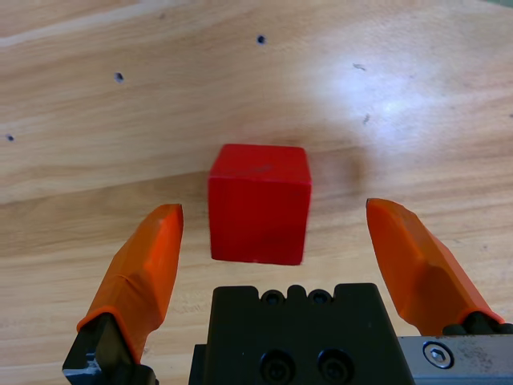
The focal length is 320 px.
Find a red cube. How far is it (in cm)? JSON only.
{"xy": [260, 203], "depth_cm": 12.0}
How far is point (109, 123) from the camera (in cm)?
15.5
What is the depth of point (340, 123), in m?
0.147
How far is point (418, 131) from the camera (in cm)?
14.6
